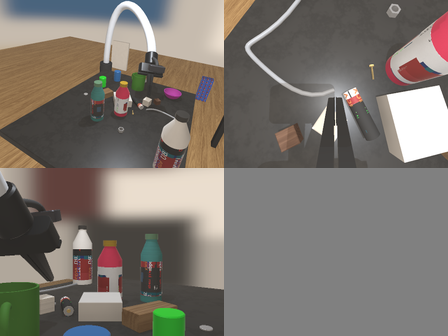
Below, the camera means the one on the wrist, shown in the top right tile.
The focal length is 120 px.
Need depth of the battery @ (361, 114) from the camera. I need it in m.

0.152

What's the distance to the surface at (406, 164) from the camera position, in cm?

16.4

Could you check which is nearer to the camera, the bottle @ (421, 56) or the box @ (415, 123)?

bottle

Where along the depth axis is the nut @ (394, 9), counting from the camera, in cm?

21.2

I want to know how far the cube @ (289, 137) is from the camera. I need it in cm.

13.7

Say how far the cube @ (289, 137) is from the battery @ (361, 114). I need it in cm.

9.3

